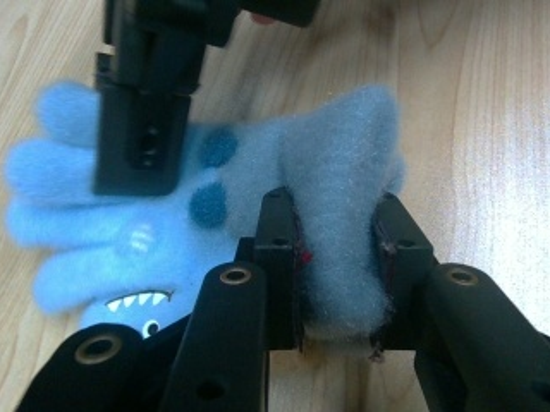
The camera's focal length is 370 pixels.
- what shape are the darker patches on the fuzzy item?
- They're roughly round dots.
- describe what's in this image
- Black gripper fingers are pinching a fuzzy blue glove with a toothy face on it, lying on a light wood-grain surface.
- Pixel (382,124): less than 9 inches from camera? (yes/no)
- yes
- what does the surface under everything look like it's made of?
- Wood or wood-look laminate
